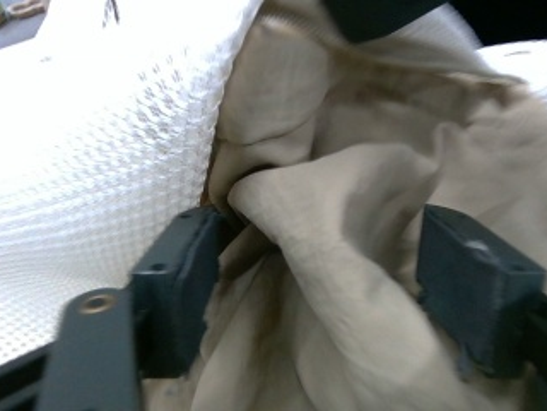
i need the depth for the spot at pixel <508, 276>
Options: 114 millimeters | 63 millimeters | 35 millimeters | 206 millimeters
63 millimeters
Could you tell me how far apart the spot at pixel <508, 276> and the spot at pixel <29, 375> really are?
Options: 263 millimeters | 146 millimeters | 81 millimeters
81 millimeters
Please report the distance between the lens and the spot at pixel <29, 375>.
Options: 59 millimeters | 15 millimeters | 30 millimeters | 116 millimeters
59 millimeters
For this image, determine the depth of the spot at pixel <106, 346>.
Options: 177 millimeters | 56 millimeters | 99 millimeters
56 millimeters
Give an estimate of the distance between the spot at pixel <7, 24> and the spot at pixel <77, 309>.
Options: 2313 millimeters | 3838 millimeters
2313 millimeters
